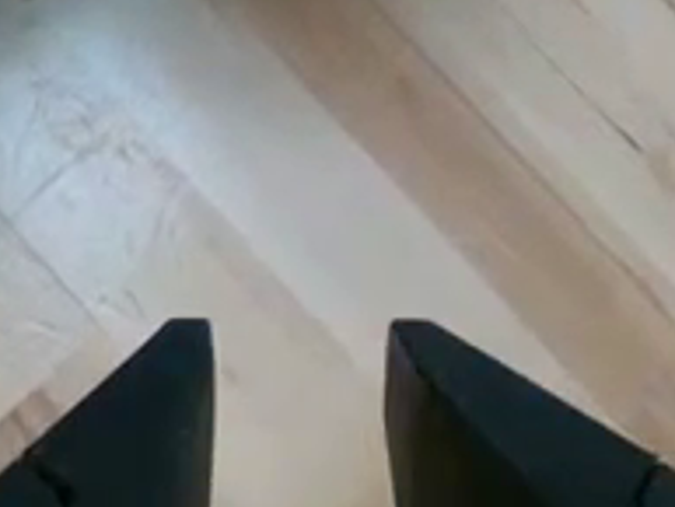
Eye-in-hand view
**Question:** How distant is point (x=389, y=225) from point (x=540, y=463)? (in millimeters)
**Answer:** around 244 mm

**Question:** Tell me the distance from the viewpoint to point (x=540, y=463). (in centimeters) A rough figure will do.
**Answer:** around 8 cm

